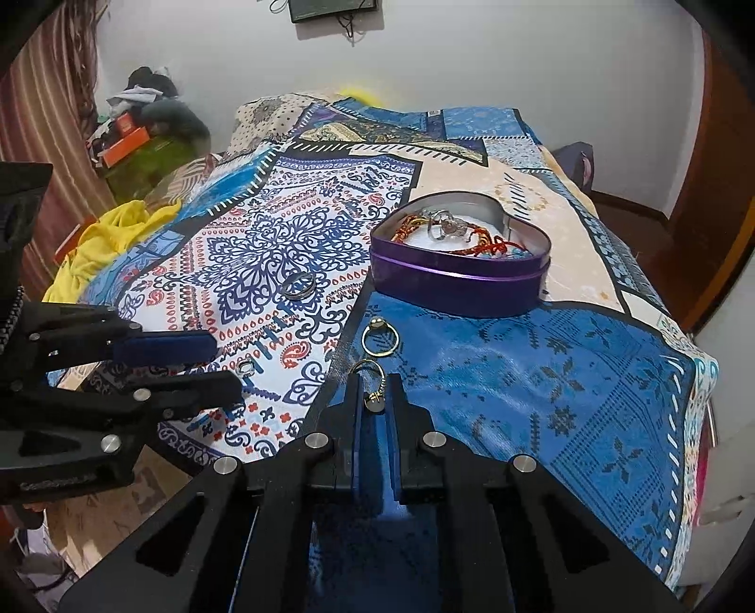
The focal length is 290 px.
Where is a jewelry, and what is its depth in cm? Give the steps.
Position in the image: (378, 324)
Opposite edges: (367, 354), (391, 324)
Size in pixels = √((391 - 367)² + (354 - 324)²) = 38 px
Physical size ≈ 2.0 cm
Distance = focal length × physical size / size in pixels = 290 × 2.0 / 38 = 15.3 cm
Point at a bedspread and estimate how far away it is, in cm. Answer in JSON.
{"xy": [593, 384], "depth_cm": 9.6}
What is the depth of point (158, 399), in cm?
8.8
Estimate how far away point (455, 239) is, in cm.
16.8
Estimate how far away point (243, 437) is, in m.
0.112
